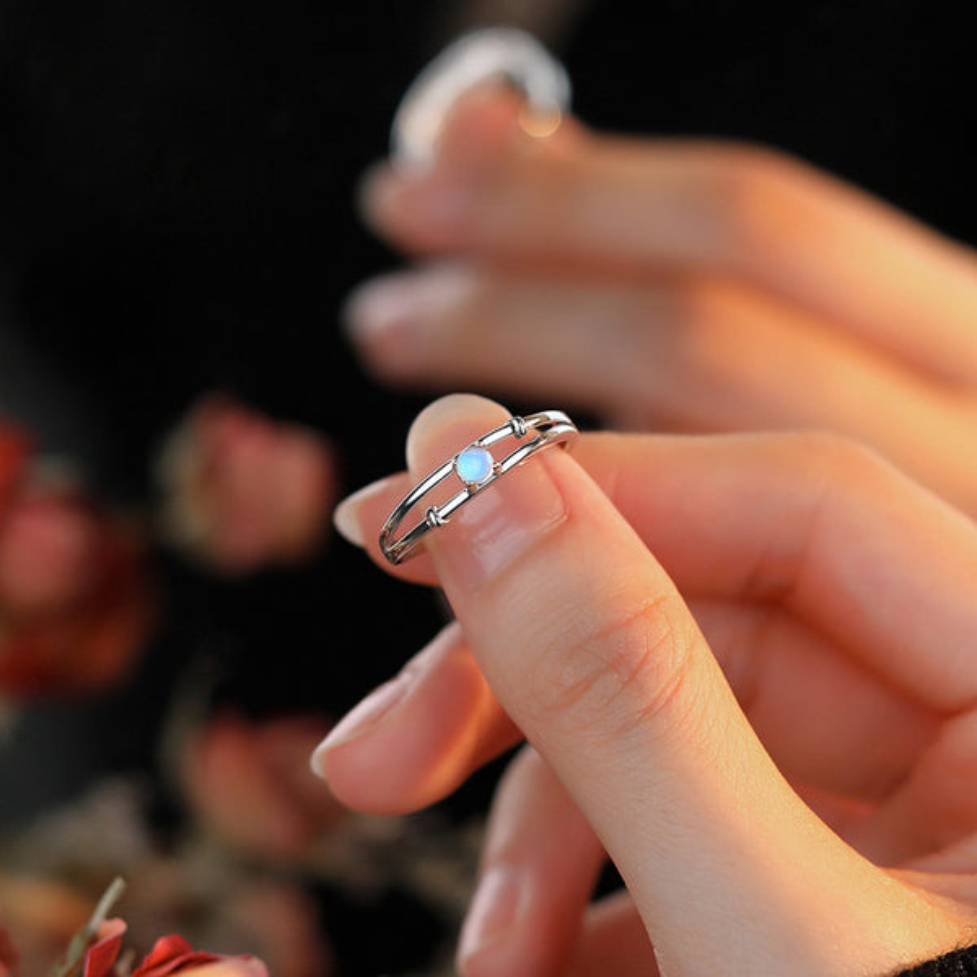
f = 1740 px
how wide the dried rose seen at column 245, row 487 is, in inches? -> 1.0 in
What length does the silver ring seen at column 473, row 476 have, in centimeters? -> 2.0 cm
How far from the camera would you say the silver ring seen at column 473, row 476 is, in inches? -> 5.9 in
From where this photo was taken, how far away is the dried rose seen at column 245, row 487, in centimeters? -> 24.2 cm
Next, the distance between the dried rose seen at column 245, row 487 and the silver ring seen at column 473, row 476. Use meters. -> 0.097 m
